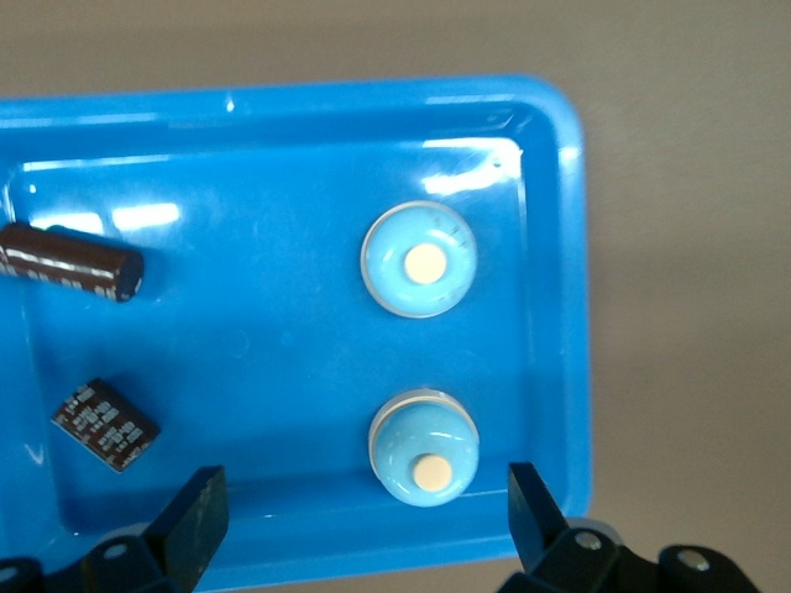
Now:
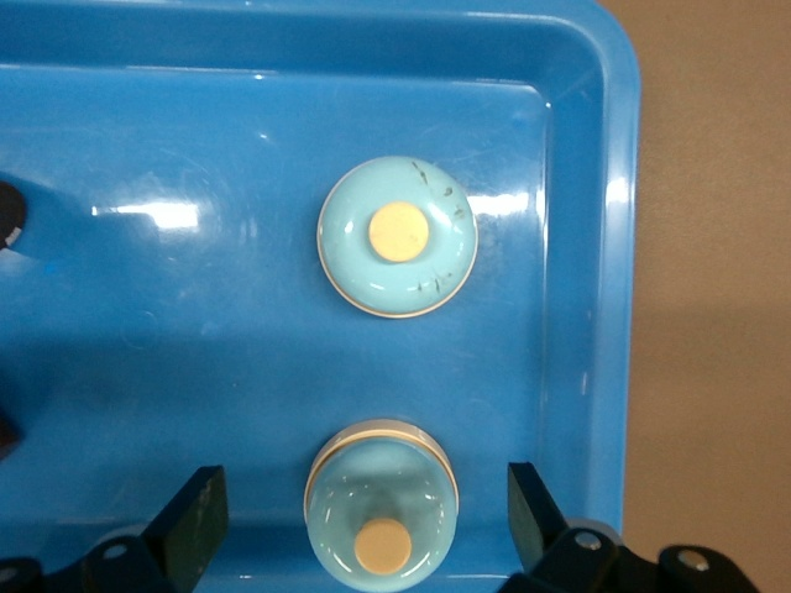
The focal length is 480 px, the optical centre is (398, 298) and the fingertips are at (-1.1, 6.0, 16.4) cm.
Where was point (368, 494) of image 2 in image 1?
[417, 441]
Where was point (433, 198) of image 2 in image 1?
[446, 236]
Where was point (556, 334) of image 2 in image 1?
[537, 313]
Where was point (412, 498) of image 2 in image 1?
[447, 441]
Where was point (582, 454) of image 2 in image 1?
[560, 392]
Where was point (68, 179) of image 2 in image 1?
[172, 237]
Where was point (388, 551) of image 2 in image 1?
[436, 475]
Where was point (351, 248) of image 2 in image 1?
[391, 275]
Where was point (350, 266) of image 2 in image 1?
[391, 287]
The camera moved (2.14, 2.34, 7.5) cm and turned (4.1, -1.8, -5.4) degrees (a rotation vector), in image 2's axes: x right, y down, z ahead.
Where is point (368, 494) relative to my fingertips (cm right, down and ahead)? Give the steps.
Match in image 1: (417, 441)
Lens distortion: small
Without the rotation = (417, 441) rotated by (-4.1, 1.8, 5.4) degrees = (417, 481)
Parallax in x = 417 - 368 = 49 px
Pixels from centre = 417 - 398 = 19 px
Depth = (focal length × move right - pixels from centre × move ahead) / parallax = (480 × 2.14 - 19 × 7.5) / 49 = (1027.2 - 142.5) / 49 = 884.7 / 49 = 18.1 cm
Right of the camera = (x - centre x) × depth / focal length = (368 - 398) × 18.1 / 480 = -1.1 cm
Down from the camera = (y - centre y) × depth / focal length = (494 - 298) × 18.1 / 480 = 7.4 cm
Offset = (right, down, depth) - fingertips = (-1.1, 7.4, 18.1) - (-1.1, 6.0, 16.4) = (0.0, 1.4, 1.7) cm
Between the fingers? no
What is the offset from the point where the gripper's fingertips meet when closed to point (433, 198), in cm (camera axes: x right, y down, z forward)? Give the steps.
Match in image 1: (446, 236)
Lens distortion: small
Without the rotation = (446, 236) rotated by (-4.1, 1.8, 5.4) degrees = (465, 276)
Parallax in y = 276 - 198 = 78 px
Pixels from centre = 276 - 298 = -22 px
Depth = (focal length × move down - pixels from centre × move ahead) / parallax = (480 × 2.34 - (-22) × 7.5) / 78 = (1123.2 - (-165)) / 78 = 1288.2 / 78 = 16.5 cm
Right of the camera = (x - centre x) × depth / focal length = (433 - 398) × 16.5 / 480 = 1.2 cm
Down from the camera = (y - centre y) × depth / focal length = (198 - 298) × 16.5 / 480 = -3.4 cm
Offset = (right, down, depth) - fingertips = (1.2, -3.4, 16.5) - (-1.1, 6.0, 16.4) = (2.3, -9.4, 0.1) cm
Between the fingers? no
